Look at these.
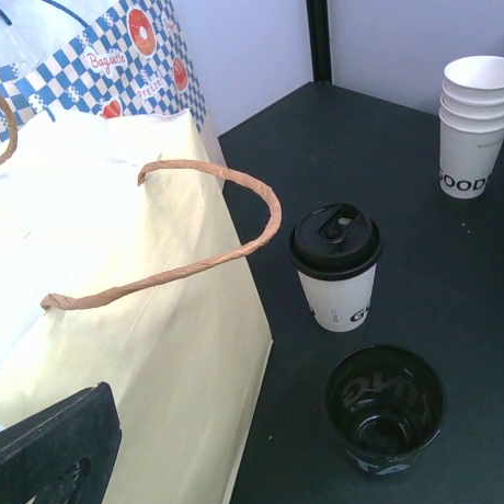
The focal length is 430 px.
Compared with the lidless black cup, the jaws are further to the left in the image.
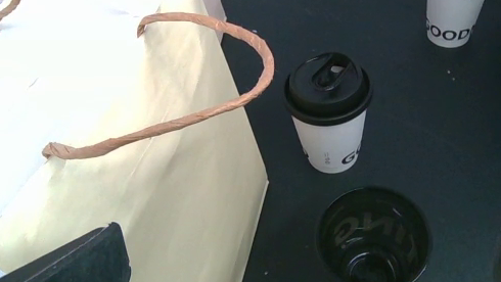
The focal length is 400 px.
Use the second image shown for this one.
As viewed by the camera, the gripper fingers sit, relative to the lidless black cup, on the left.
